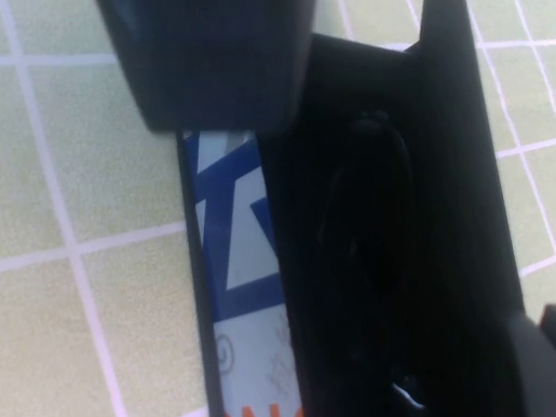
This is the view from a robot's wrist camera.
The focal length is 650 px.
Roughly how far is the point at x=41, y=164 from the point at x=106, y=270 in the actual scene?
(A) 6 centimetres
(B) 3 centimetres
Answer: (B) 3 centimetres
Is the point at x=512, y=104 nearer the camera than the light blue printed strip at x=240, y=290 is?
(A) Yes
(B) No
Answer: (B) No
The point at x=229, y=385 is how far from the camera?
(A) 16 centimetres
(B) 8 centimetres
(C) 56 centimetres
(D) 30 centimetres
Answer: (A) 16 centimetres
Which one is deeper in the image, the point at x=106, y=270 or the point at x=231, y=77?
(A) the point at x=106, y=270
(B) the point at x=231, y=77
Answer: (A) the point at x=106, y=270
